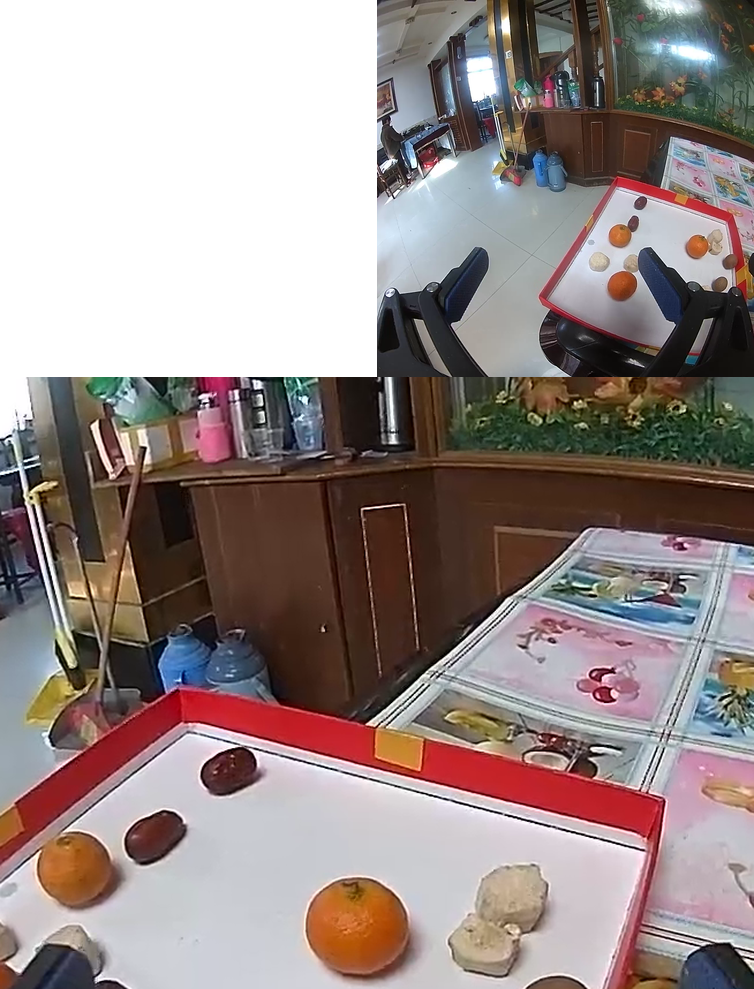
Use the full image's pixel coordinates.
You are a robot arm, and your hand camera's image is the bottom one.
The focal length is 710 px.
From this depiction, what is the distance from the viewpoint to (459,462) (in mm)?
1468

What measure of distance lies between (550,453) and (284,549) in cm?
63.7

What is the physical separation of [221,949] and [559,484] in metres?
1.306

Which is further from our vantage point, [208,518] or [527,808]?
[208,518]

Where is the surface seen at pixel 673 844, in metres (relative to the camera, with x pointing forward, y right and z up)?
(0.293, 0.134, -0.070)

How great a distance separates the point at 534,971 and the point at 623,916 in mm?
46

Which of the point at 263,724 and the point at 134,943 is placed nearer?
the point at 134,943

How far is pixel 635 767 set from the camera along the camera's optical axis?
0.350 m

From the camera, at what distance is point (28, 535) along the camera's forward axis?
11.467 feet

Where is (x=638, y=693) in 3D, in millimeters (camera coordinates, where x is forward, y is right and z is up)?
(422, 163, -4)

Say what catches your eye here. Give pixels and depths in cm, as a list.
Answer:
- red tray (515,783): 30.5 cm

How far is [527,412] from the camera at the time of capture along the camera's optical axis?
1422mm

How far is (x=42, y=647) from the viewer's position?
2.926 metres

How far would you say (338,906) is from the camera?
8.98 inches

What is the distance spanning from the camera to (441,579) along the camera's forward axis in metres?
1.635

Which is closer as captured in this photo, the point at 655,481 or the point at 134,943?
the point at 134,943

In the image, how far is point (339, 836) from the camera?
0.993 feet

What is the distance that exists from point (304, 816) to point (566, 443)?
1269 millimetres
